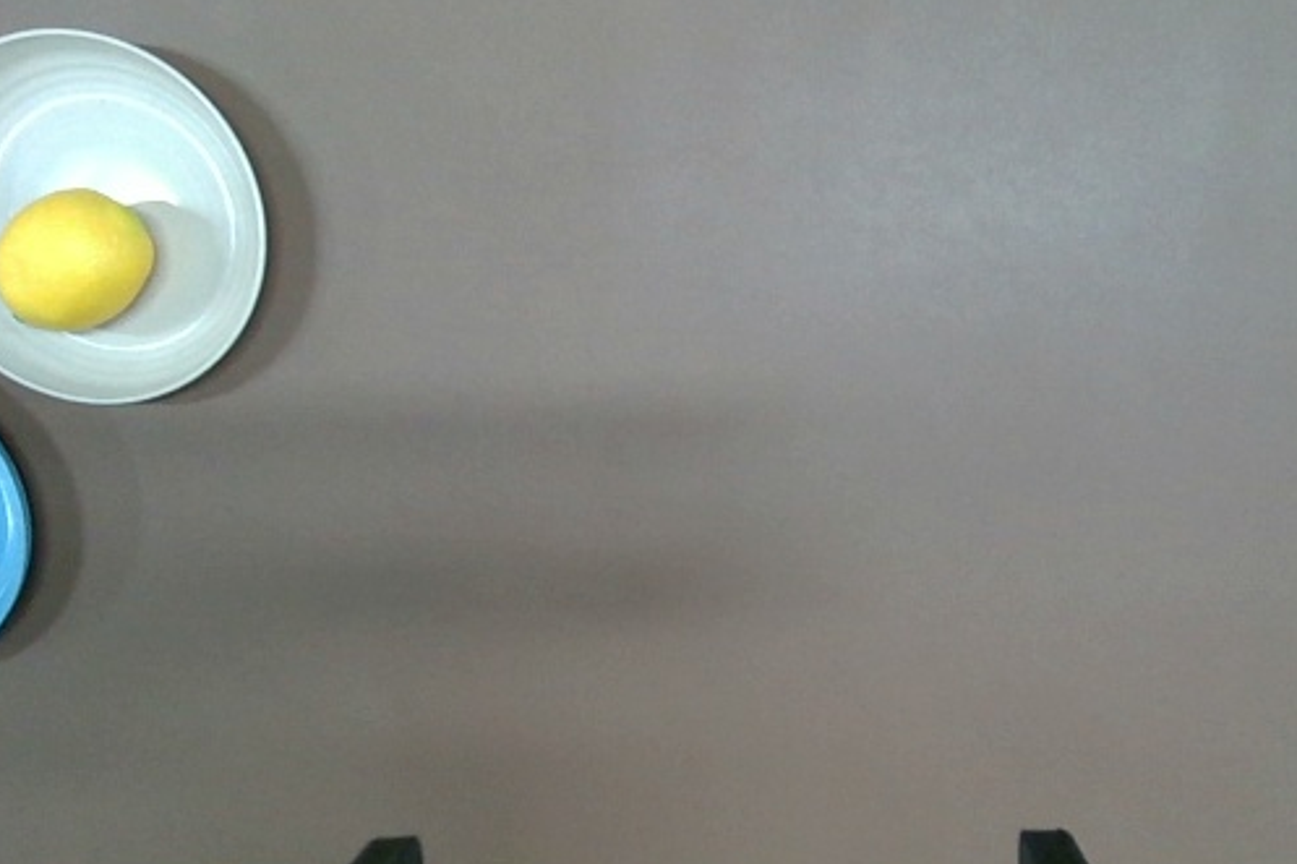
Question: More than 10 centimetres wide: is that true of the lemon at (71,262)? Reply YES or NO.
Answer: NO.

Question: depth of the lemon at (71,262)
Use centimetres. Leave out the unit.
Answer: 50.9

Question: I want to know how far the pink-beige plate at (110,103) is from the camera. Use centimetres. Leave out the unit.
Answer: 55.0

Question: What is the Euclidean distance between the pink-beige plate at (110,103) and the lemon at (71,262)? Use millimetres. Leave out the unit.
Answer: 105

